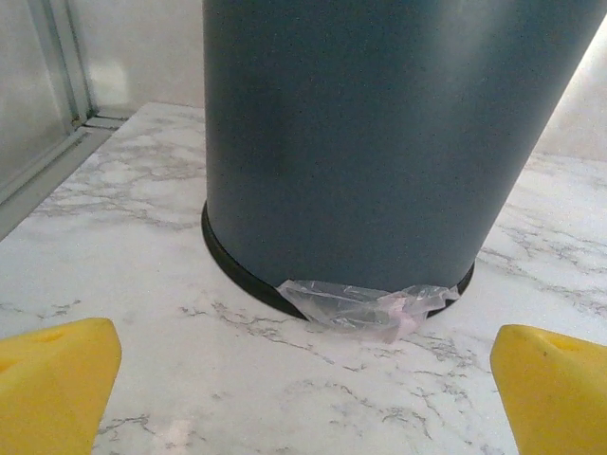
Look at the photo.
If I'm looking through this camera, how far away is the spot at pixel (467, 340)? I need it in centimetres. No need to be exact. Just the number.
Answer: 24
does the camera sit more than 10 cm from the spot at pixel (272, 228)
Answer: yes
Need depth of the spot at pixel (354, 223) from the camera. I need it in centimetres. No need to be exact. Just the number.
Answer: 19
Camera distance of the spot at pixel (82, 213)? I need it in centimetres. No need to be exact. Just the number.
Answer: 30
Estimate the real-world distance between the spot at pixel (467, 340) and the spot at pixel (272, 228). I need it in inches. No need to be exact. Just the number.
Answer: 6
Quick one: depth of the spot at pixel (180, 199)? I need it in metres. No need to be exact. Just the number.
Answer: 0.33
